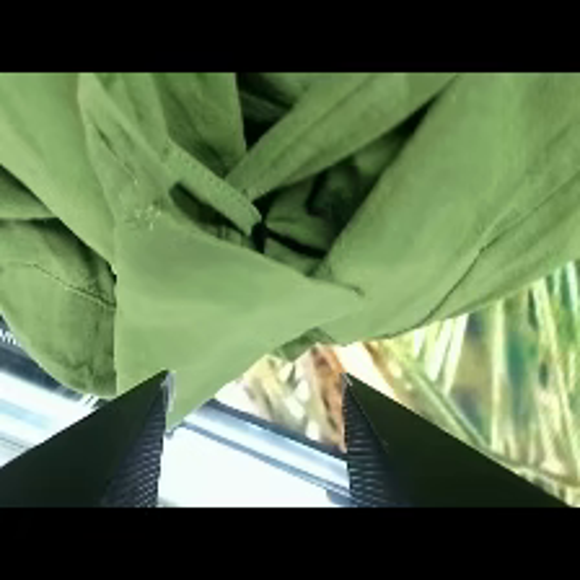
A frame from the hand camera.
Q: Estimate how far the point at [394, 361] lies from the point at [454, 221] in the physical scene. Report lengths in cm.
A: approx. 15.0 cm
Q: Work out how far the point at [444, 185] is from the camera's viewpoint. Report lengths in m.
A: approx. 0.179 m
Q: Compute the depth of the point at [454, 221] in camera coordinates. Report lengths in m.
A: approx. 0.187 m
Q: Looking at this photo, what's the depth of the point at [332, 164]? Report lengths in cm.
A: approx. 19.2 cm
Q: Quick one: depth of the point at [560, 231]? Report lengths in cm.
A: approx. 19.9 cm
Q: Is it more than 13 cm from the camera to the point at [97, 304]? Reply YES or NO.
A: YES
